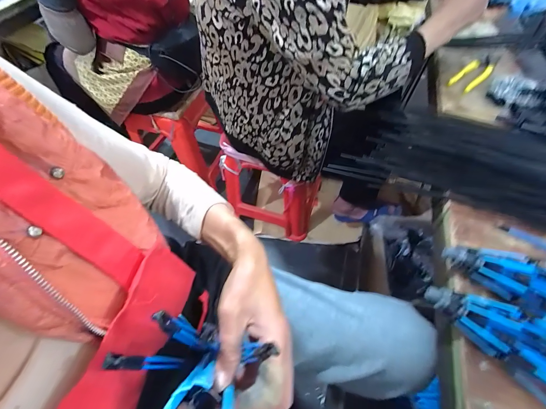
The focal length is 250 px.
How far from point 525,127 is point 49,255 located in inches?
26.15

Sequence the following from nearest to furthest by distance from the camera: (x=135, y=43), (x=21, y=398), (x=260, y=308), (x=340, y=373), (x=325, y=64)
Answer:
(x=21, y=398)
(x=260, y=308)
(x=340, y=373)
(x=325, y=64)
(x=135, y=43)

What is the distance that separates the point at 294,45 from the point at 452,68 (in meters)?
0.362

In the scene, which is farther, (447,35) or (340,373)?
(447,35)

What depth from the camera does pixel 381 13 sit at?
5.726 feet

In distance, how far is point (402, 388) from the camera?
32.4 cm

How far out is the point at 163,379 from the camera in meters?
0.295

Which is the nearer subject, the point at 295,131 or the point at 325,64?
the point at 325,64

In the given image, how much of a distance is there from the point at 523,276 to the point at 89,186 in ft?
1.402

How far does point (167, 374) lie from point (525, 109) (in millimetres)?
712

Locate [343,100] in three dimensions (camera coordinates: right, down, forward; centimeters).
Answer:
(13.3, -19.8, 47.8)

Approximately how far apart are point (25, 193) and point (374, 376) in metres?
0.404

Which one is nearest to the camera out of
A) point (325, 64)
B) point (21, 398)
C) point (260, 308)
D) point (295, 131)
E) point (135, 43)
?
point (21, 398)

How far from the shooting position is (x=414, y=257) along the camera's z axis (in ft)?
2.874

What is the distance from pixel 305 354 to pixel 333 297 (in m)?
0.089

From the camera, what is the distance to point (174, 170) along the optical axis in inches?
15.15

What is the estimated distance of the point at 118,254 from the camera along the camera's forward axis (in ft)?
0.609

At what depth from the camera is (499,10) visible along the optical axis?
671 millimetres

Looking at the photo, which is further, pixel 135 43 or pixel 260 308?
pixel 135 43

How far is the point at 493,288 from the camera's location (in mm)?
292

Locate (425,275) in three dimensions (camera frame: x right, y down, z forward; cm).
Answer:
(51.1, 23.7, 84.1)

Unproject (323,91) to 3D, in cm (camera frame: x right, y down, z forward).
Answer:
(9.6, -21.7, 48.1)

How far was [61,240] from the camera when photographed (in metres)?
0.159
